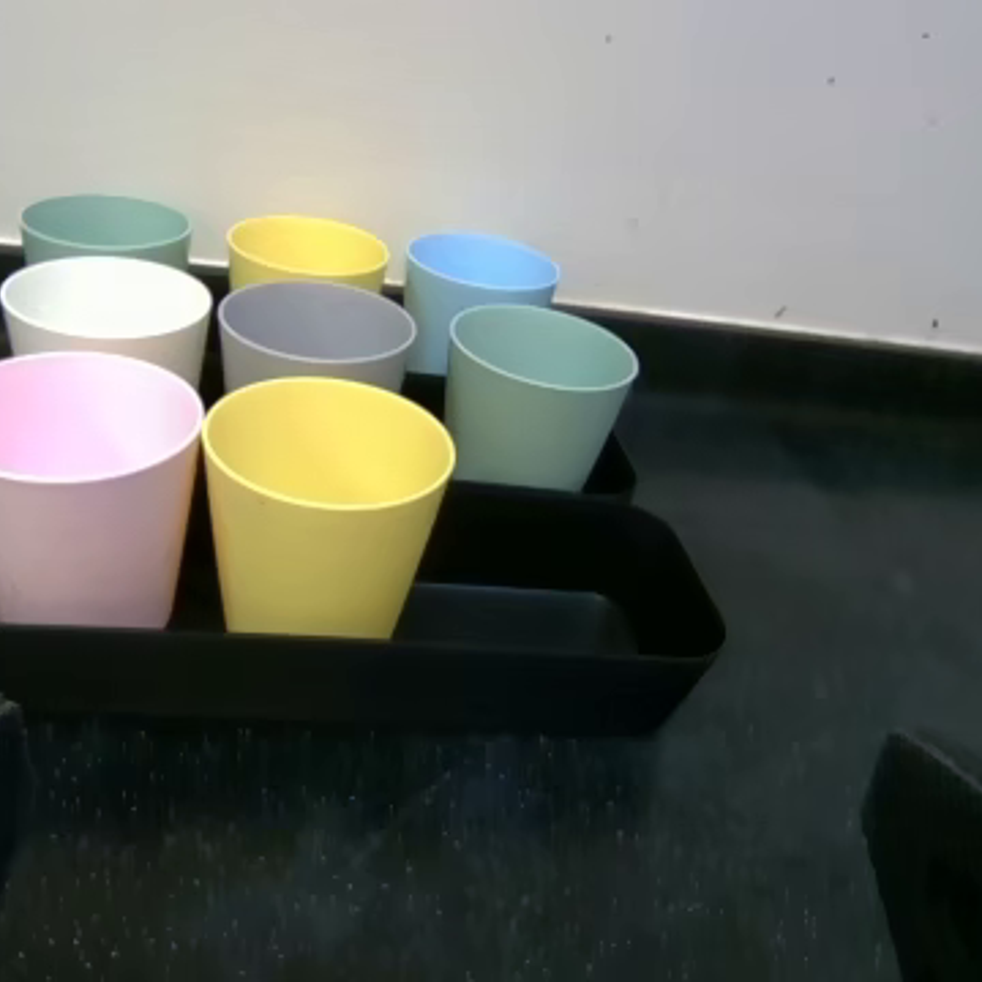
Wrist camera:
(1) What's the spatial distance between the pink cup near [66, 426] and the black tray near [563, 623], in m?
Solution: 0.189 metres
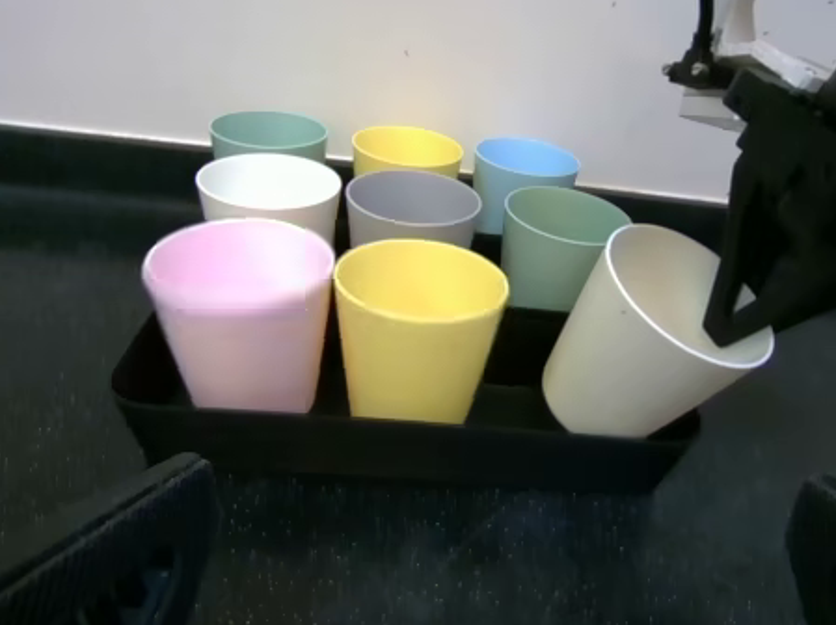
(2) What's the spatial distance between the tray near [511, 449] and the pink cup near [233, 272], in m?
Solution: 0.151 metres
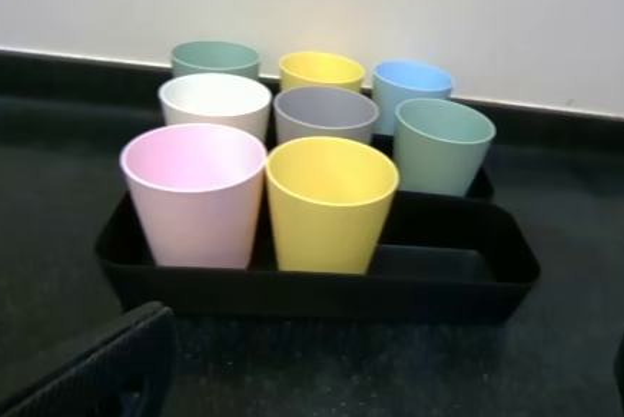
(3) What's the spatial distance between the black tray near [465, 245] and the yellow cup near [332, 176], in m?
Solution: 0.117 metres
